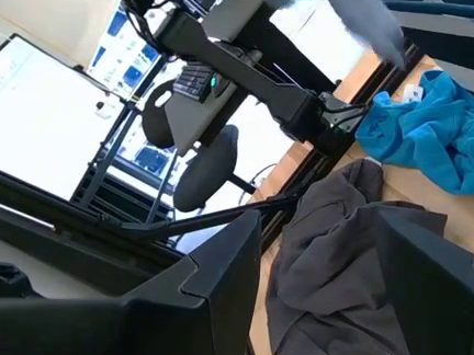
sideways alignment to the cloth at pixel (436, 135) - Right 187 millimeters.
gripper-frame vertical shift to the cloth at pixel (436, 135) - Down 73 millimeters.
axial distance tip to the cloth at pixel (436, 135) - 360 millimeters.
